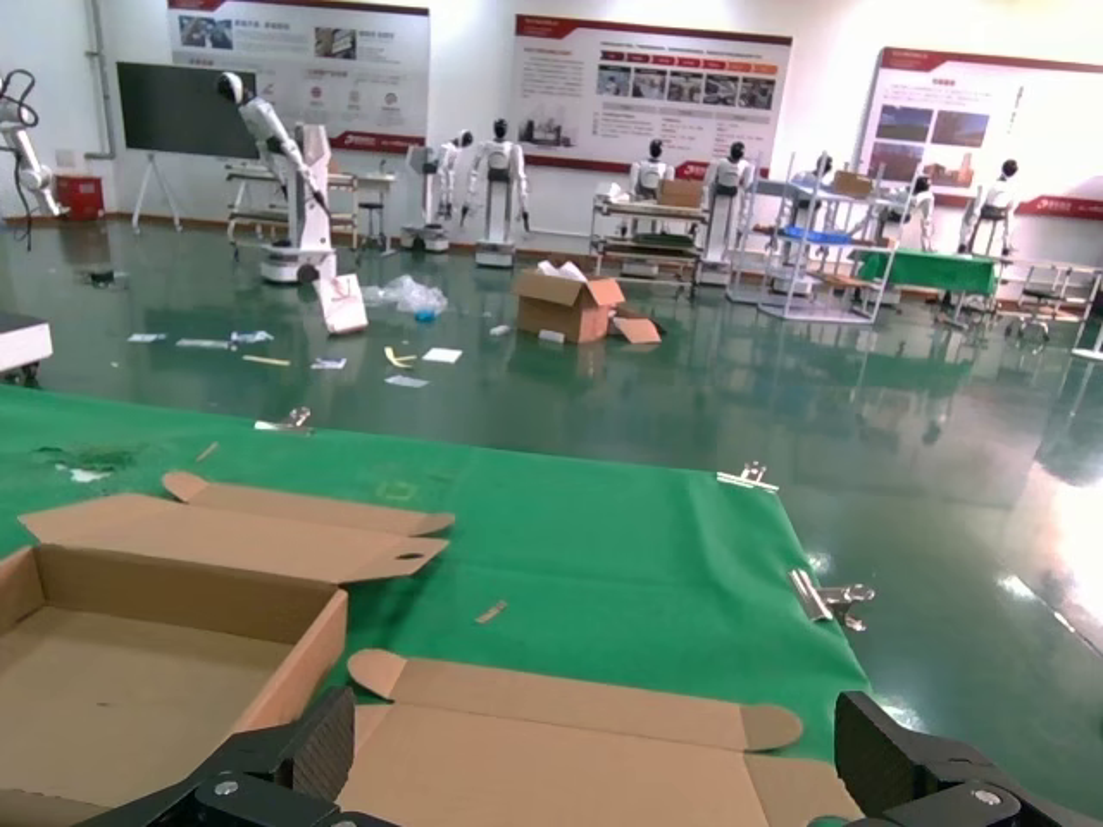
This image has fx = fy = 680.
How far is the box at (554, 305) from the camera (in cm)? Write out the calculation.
True span ≈ 62.0 cm
Opposite edges: (519, 302), (608, 312)
Span in pixels = √((608 - 519)² + (312 - 302)²) = 90 px
Depth = focal length · true span / span in pixels = 680 · 62.0 / 90 = 468.4 cm
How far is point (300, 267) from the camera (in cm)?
557.9
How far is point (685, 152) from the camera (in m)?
6.782
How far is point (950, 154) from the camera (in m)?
6.247
